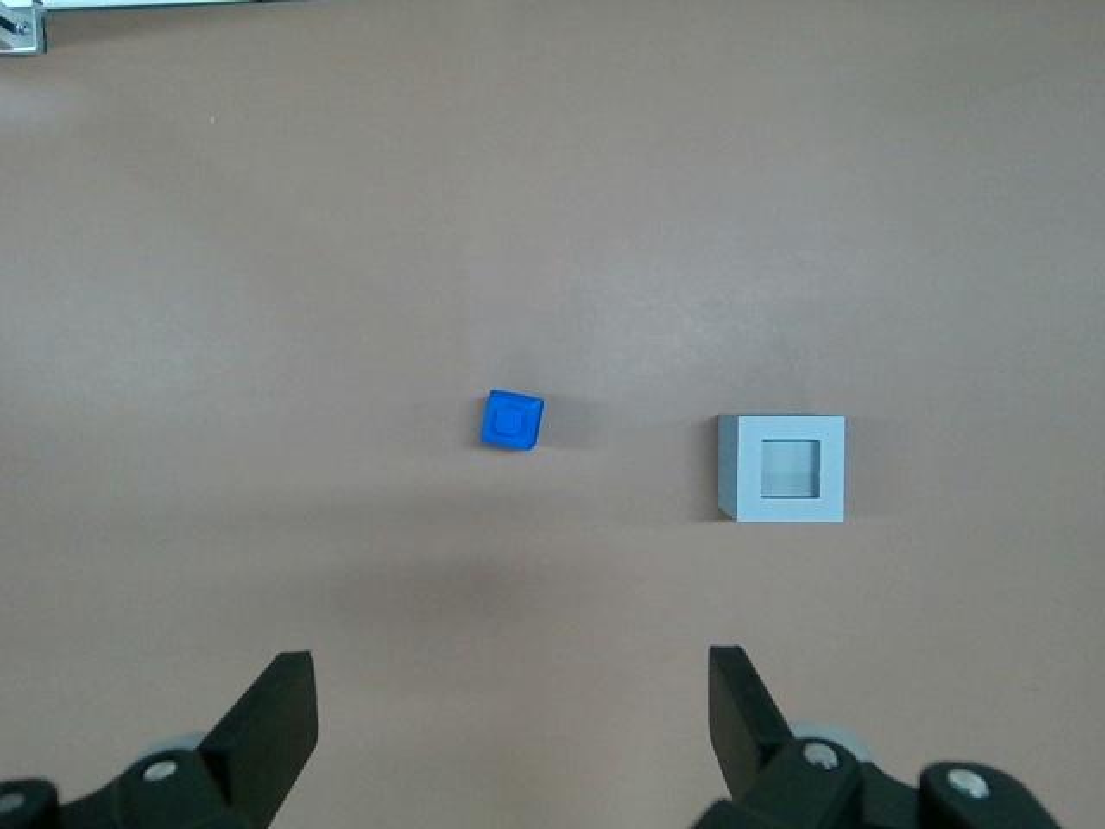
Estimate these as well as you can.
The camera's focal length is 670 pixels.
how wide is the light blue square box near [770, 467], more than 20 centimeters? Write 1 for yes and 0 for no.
0
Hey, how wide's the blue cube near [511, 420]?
4.6 centimeters
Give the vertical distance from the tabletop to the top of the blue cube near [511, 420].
7.9 centimeters
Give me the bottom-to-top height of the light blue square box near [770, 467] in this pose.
8.0 centimeters
